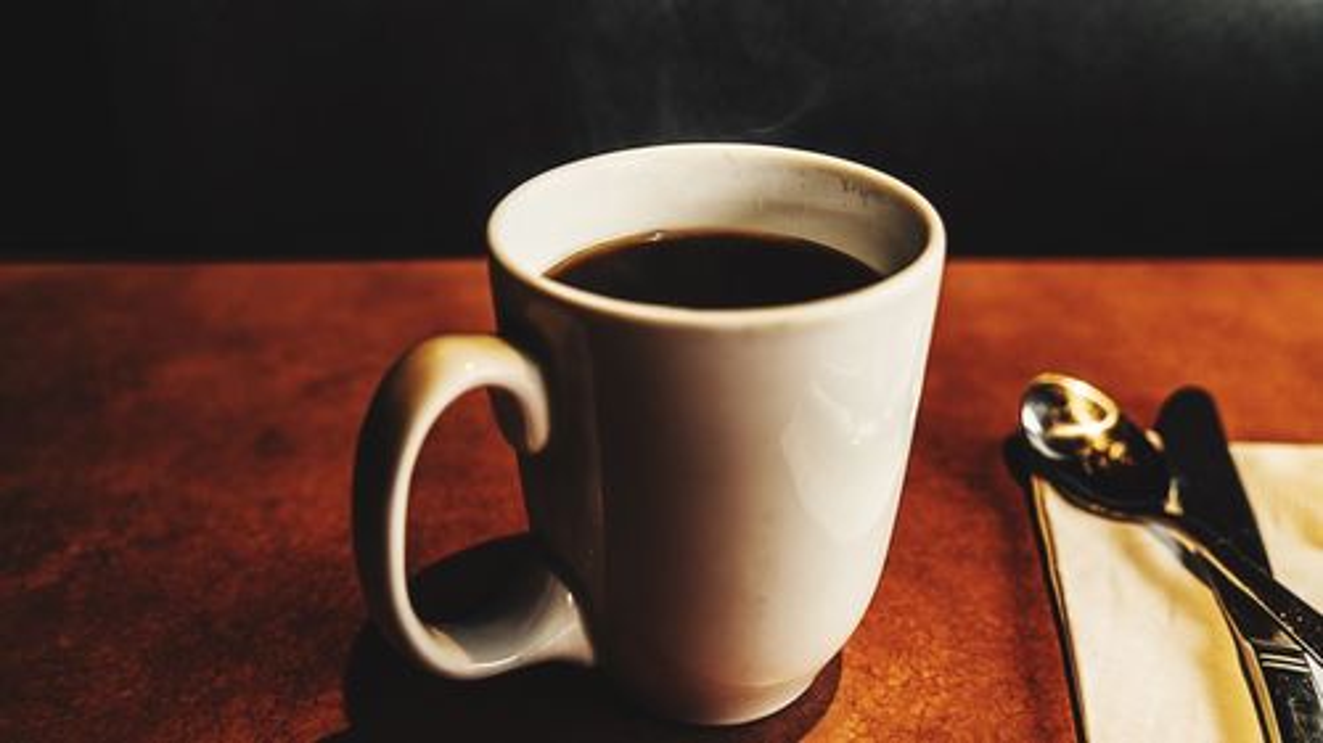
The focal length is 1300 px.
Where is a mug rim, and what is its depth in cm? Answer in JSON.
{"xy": [726, 313], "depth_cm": 23.1}
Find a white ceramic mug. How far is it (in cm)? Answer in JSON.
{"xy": [678, 432], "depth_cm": 23.9}
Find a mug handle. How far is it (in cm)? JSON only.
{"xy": [387, 514], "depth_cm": 24.4}
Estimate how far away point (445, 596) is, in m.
0.33
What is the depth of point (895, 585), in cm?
33.6
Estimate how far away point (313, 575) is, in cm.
34.5
